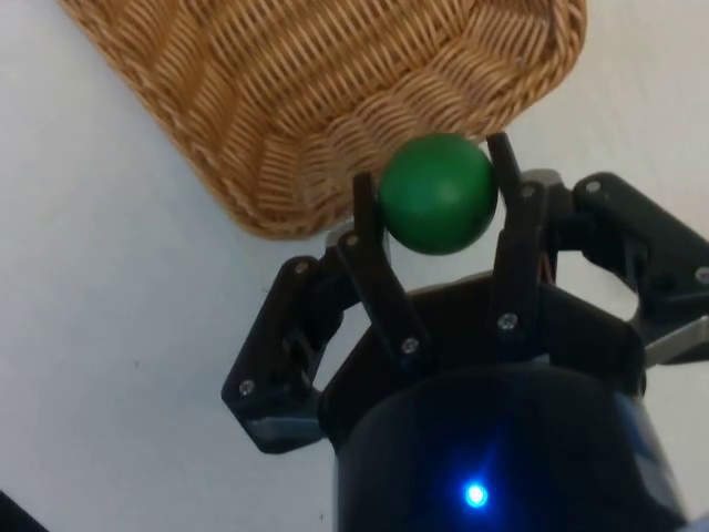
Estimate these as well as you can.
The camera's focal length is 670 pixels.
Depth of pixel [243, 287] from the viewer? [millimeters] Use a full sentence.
Pixel [243, 287] appears at a camera distance of 448 millimeters.
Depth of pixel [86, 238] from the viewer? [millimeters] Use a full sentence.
Pixel [86, 238] appears at a camera distance of 422 millimeters.
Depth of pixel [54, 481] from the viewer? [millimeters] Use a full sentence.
Pixel [54, 481] appears at a camera distance of 558 millimeters.
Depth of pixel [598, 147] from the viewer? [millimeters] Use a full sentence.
Pixel [598, 147] appears at a camera distance of 399 millimeters.
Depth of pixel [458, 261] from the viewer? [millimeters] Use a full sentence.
Pixel [458, 261] appears at a camera distance of 443 millimeters.
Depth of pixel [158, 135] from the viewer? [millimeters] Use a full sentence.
Pixel [158, 135] appears at a camera distance of 384 millimeters.
